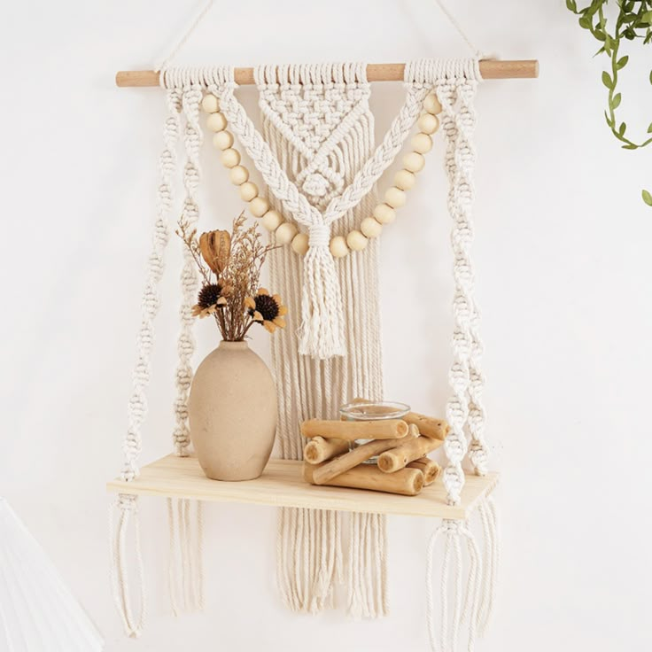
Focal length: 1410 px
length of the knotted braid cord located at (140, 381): 2 feet
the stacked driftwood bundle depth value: 5 feet
